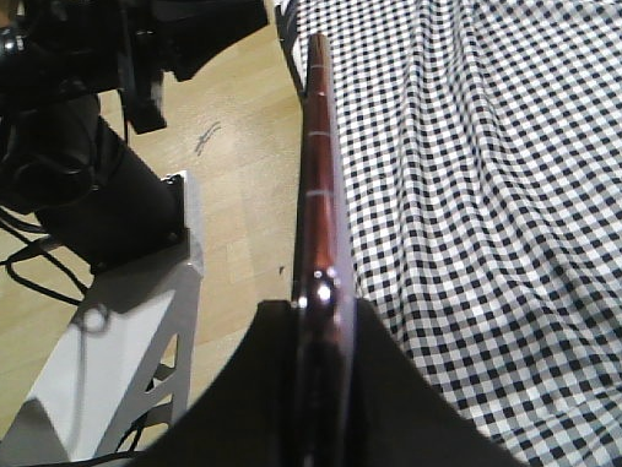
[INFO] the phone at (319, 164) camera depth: 13 centimetres
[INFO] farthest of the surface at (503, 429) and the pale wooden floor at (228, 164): the pale wooden floor at (228, 164)
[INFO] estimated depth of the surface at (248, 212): 163 centimetres
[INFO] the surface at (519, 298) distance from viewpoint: 68 centimetres
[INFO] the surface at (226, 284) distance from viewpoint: 153 centimetres
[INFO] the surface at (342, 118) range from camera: 88 centimetres
